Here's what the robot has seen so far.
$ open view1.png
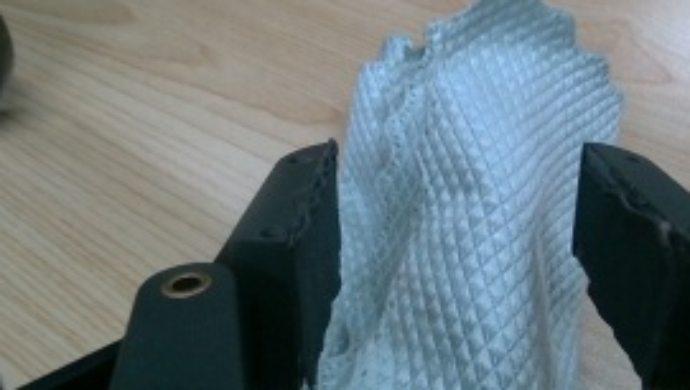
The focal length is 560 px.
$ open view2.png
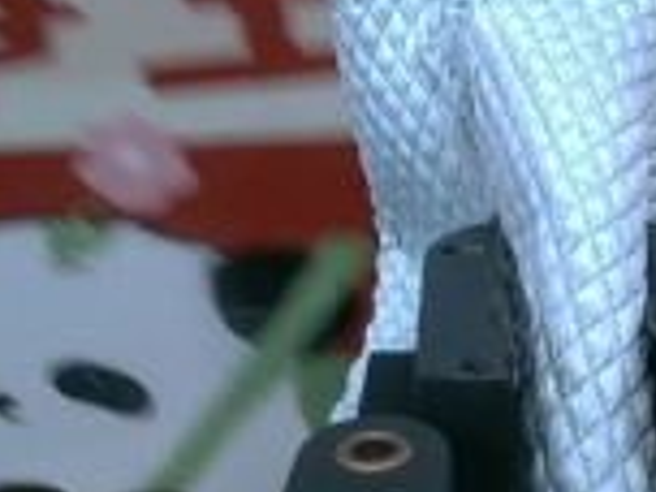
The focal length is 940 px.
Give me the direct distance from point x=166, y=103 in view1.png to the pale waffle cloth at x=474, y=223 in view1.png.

Around 4.4 in

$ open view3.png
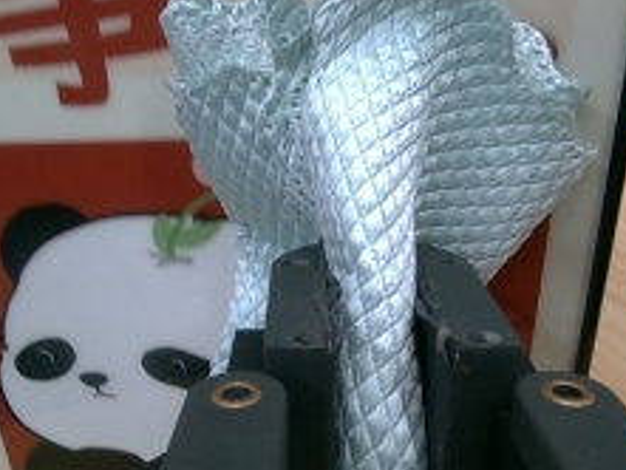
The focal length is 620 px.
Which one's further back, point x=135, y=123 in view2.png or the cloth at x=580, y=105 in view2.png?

Point x=135, y=123 in view2.png

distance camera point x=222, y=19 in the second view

Around 6.8 in

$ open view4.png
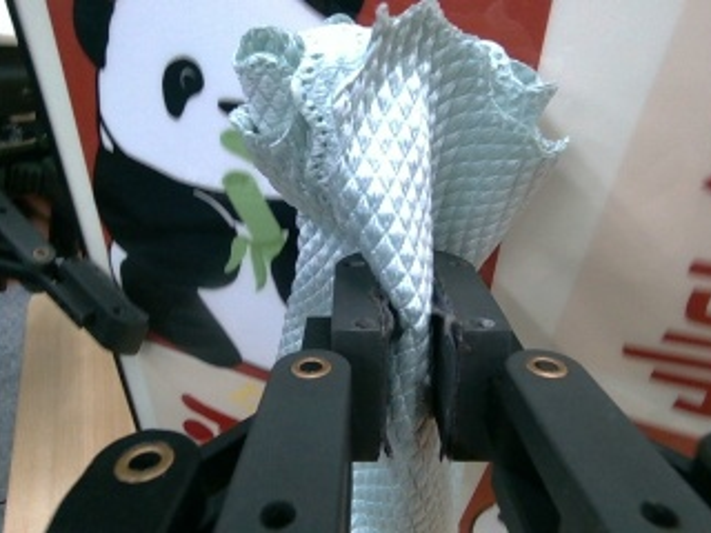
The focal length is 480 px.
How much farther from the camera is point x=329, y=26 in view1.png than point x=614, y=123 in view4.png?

3.2 in

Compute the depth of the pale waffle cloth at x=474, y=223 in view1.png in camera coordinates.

Around 3.7 in

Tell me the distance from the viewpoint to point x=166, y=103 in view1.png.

Around 6.7 in

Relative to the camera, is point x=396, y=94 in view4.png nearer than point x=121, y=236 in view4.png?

Yep

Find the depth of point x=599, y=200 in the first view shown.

Around 3.2 in

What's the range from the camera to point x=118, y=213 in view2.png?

Around 7.7 in

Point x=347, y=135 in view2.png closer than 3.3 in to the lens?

Nope

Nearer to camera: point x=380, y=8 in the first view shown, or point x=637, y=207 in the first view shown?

Point x=637, y=207 in the first view shown

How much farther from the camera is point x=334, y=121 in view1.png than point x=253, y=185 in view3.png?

2.6 in

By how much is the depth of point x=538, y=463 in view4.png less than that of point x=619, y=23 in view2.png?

1.8 in

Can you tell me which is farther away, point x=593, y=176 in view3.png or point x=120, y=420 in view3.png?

Point x=120, y=420 in view3.png

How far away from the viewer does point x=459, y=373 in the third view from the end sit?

Around 2.8 in

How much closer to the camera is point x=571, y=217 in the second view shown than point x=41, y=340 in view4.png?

12.1 in

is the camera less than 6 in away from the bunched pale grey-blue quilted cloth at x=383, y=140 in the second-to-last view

Yep

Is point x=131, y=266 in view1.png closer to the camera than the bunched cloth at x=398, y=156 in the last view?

Nope

